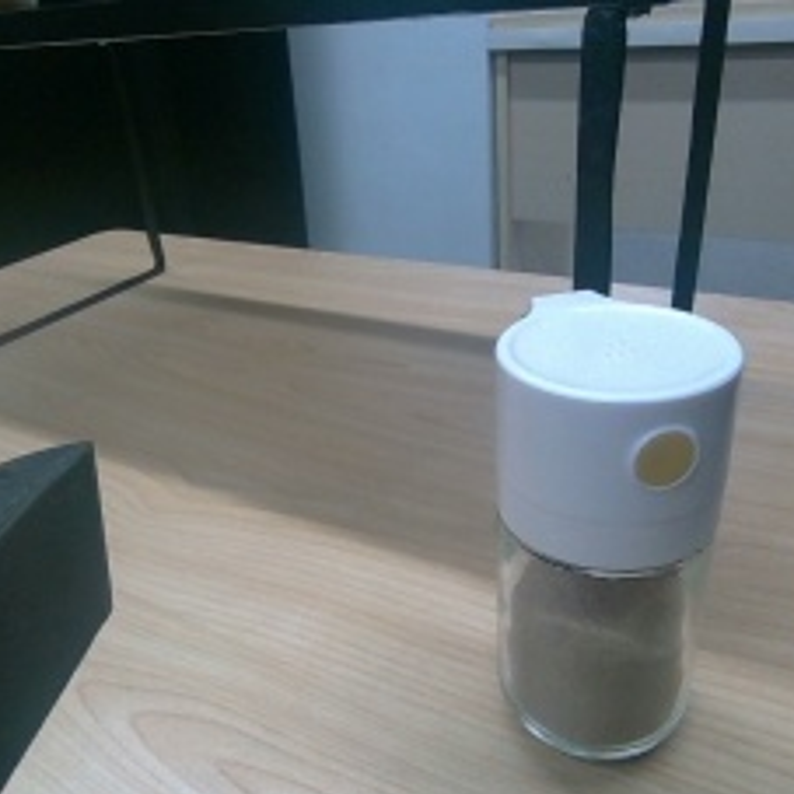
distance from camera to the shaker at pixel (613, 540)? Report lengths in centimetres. 22.5 centimetres
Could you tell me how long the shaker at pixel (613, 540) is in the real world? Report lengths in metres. 0.168 metres
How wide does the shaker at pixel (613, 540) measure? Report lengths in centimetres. 6.5 centimetres
